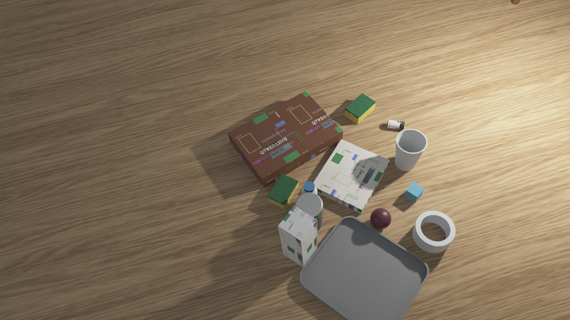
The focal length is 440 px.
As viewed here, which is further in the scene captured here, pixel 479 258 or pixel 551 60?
pixel 551 60

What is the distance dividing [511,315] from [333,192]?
53.5cm

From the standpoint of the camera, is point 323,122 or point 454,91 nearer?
point 323,122

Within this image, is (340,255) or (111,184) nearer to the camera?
(340,255)

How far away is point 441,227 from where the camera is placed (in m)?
1.196

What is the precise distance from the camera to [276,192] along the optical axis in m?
1.256

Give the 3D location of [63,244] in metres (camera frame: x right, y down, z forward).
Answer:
(-0.630, 0.242, 1.246)

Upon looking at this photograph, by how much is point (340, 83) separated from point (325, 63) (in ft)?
0.368

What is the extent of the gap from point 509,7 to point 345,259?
120.3 cm

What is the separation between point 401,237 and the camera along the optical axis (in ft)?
3.901

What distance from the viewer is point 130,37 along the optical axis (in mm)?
1718

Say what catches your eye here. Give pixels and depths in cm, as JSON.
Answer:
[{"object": "ball", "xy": [380, 218], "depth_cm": 116.6}, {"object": "battery", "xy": [396, 124], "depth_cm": 136.9}, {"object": "box", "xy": [298, 235], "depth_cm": 101.5}, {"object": "cube", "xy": [414, 192], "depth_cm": 122.2}]

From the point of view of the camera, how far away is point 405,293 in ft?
3.625

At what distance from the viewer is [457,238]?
3.862 ft

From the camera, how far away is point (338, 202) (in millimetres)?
1258

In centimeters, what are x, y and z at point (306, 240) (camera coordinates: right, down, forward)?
(5.1, 19.4, 104.5)

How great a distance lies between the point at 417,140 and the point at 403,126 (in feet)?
0.377

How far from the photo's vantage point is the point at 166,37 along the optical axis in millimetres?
1701
